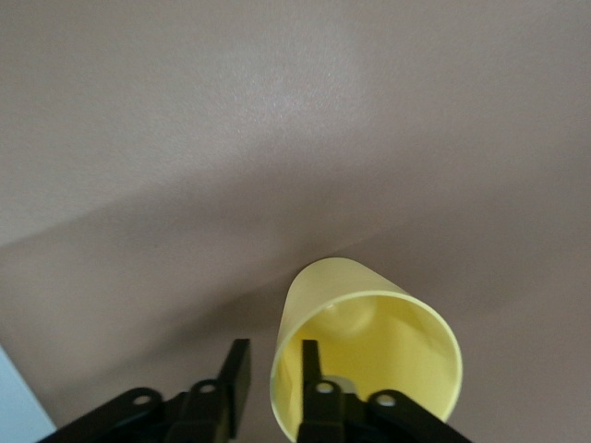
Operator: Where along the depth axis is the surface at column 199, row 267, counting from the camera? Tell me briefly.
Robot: Around 0.198 metres.
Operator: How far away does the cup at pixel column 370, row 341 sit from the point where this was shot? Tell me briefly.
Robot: The depth is 0.202 metres.
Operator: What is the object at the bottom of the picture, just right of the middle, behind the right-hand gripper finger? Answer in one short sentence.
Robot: It is a plain yellow cup.
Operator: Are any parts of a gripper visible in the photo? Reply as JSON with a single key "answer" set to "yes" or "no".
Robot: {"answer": "yes"}
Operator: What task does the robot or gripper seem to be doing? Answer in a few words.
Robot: Grasping a yellow cup by its rim
